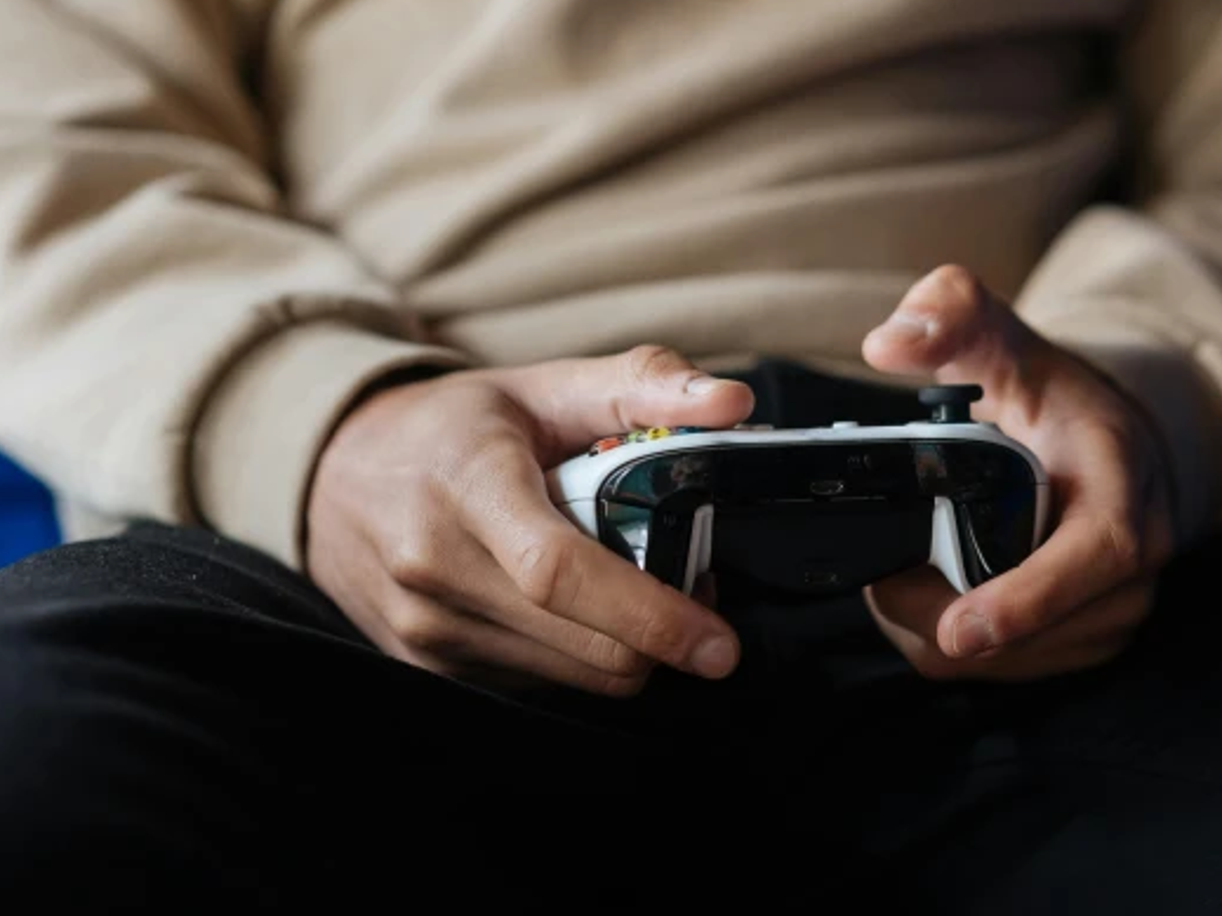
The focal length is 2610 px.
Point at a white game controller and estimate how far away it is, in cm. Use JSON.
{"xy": [813, 500], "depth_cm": 79.1}
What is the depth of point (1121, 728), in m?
0.90
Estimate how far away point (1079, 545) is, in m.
0.85
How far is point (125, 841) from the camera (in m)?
0.72
